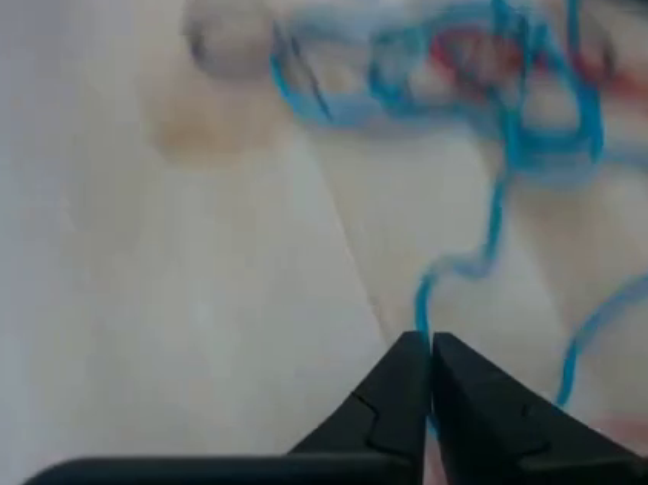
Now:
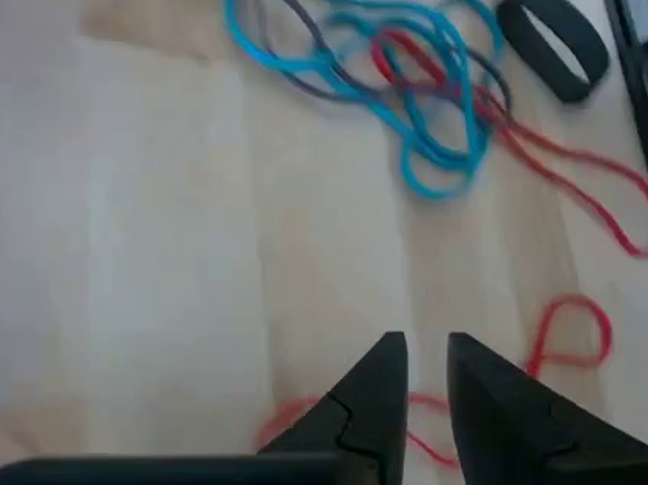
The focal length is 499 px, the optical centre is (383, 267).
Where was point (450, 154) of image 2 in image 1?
[563, 136]
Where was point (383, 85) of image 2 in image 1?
[453, 90]
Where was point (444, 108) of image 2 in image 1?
[536, 90]
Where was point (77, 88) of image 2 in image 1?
[170, 213]
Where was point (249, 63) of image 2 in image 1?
[314, 127]
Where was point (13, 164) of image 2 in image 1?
[135, 303]
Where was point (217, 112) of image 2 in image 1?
[297, 187]
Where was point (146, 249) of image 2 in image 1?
[266, 345]
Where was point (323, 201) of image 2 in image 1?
[428, 237]
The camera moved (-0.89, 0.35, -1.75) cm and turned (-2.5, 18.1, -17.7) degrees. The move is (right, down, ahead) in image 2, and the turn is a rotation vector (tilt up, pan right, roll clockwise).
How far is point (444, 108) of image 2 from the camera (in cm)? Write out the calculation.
Same point in image 1: (536, 90)
Lens distortion: small
Without the rotation = (536, 90) rotated by (2.5, -18.1, 17.7) degrees = (424, 106)
Shift in x = 424 - 444 = -20 px
Pixels from centre = 424 - 383 = 41 px
Depth = (focal length * move right - pixels from centre * move ahead) / shift = (499 * (-0.89) - 41 * (-1.75)) / (-20) = (-444.11 - (-71.75)) / (-20) = -372.36 / (-20) = 18.6 cm
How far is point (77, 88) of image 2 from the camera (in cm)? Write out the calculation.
Same point in image 1: (170, 213)
Lens distortion: small
Without the rotation = (170, 213) rotated by (2.5, -18.1, 17.7) degrees = (-15, 73)
Shift in x = -15 - 77 = -92 px
Pixels from centre = -15 - 383 = -398 px
Depth = (focal length * move right - pixels from centre * move ahead) / shift = (499 * (-0.89) - (-398) * (-1.75)) / (-92) = (-444.11 - 696.5) / (-92) = -1140.61 / (-92) = 12.4 cm
